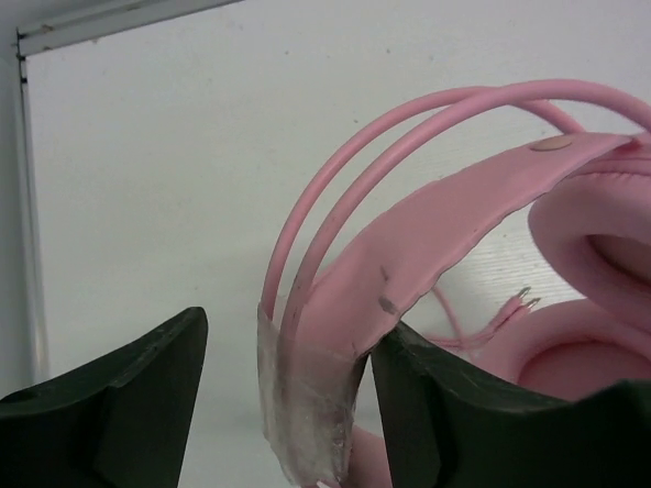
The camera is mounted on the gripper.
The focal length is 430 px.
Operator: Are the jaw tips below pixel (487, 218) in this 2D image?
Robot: Yes
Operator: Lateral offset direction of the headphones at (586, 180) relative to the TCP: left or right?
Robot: Right
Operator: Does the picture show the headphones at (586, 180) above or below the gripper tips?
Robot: Above
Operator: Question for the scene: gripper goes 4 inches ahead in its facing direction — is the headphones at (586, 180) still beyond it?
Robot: No
